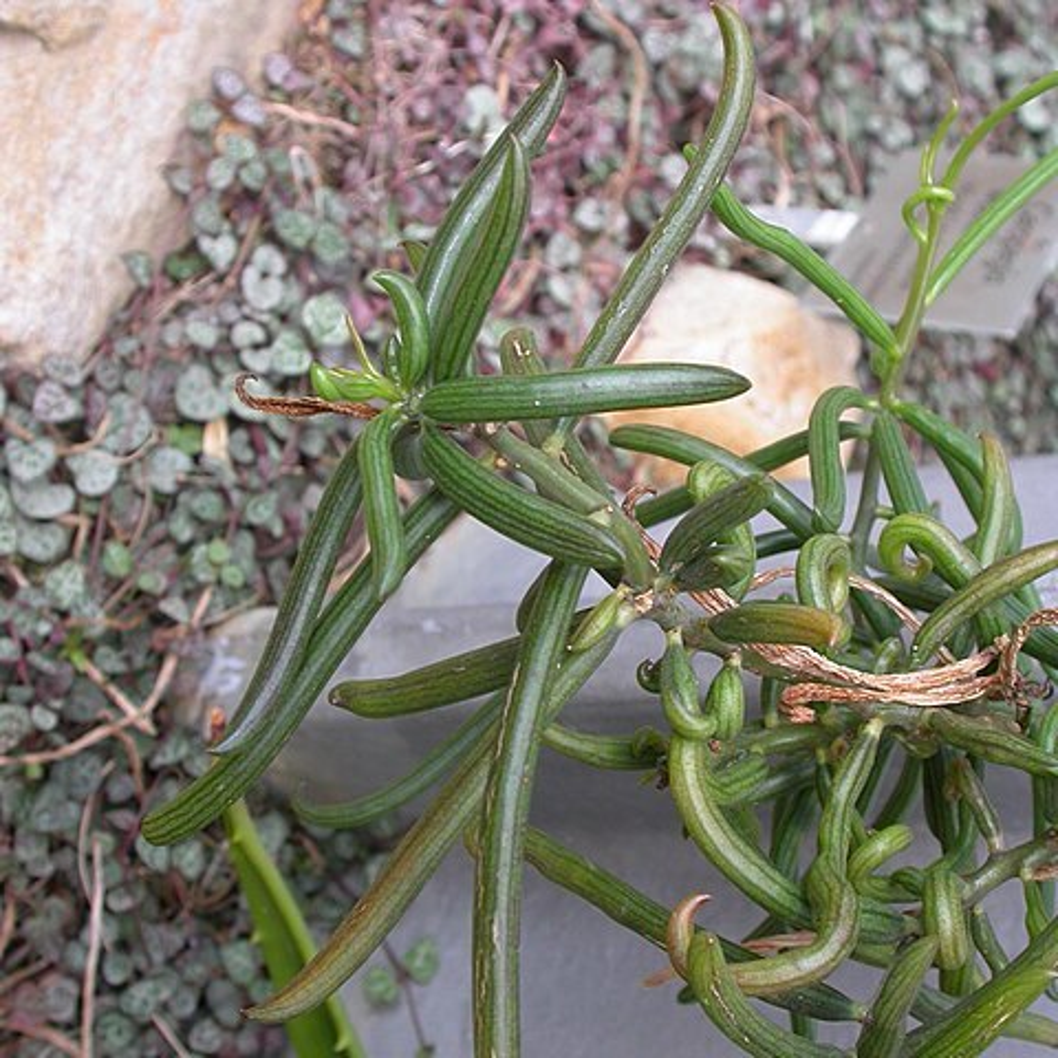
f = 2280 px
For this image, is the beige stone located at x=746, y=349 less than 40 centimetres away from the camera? No.
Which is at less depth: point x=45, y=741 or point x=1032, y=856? Point x=1032, y=856.
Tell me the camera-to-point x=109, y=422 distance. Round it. Approximately 62 centimetres.
